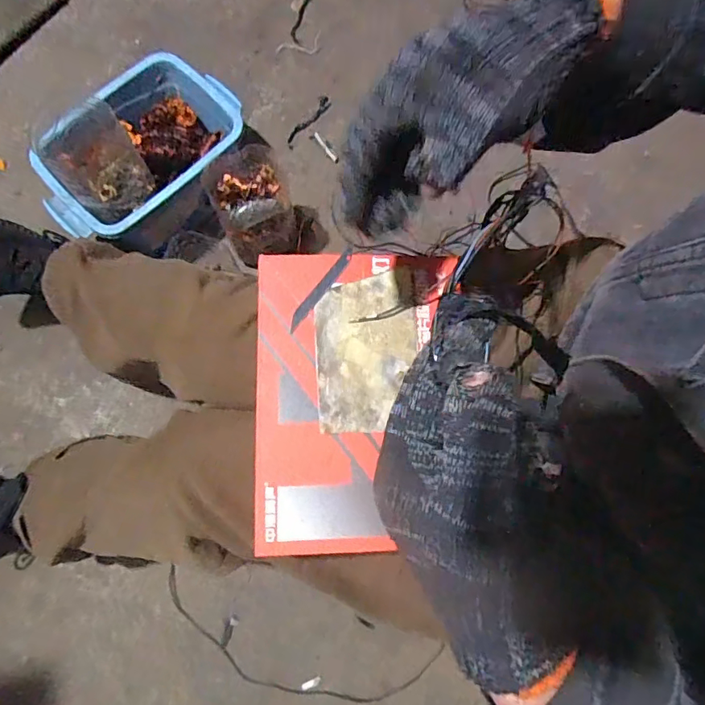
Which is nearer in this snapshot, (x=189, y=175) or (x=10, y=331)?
(x=189, y=175)

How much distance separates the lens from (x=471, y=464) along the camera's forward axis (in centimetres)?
17.5

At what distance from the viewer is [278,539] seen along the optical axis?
33.0 centimetres

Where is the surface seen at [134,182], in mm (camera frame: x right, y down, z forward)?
(-297, -232, 687)

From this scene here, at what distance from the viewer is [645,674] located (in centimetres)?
18.7

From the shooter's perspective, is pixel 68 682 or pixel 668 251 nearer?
pixel 668 251

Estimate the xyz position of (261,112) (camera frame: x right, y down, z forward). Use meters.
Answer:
(-0.159, -0.423, 0.887)

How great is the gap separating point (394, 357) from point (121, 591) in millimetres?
600

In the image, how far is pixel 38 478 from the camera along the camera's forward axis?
0.552 metres

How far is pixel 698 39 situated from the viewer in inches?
10.40

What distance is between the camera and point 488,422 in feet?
0.575

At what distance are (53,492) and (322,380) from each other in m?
0.363

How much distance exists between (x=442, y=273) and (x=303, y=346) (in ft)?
0.386

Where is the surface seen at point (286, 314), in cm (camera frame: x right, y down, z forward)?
(-4.8, -2.8, 36.5)

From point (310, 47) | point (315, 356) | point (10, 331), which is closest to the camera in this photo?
point (315, 356)

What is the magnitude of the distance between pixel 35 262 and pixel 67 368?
0.186 metres

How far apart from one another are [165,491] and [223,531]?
56 millimetres

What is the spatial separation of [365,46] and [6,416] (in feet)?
2.882

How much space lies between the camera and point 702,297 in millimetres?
240

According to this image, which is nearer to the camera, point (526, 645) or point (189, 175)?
point (526, 645)

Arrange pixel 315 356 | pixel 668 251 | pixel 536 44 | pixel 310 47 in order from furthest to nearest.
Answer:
1. pixel 310 47
2. pixel 315 356
3. pixel 668 251
4. pixel 536 44

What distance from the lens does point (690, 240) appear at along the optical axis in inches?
9.76

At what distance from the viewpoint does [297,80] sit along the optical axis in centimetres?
89.4
